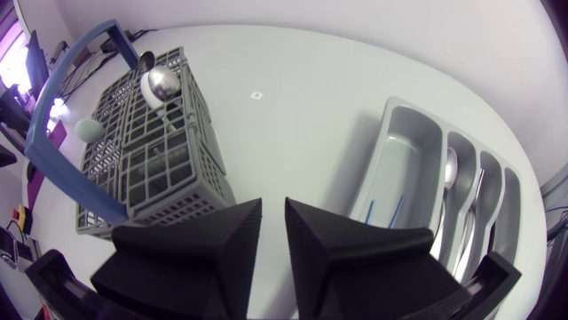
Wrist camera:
Measured in 3D, the distance from the spot at (351, 141) to the spot at (256, 52) is 0.289 m.
Of the spot at (351, 141) and the spot at (335, 64), the more distant from the viewpoint is the spot at (335, 64).
The distance from the camera to the spot at (256, 52) minus the distance to the spot at (153, 137) comes out to 0.259 m.
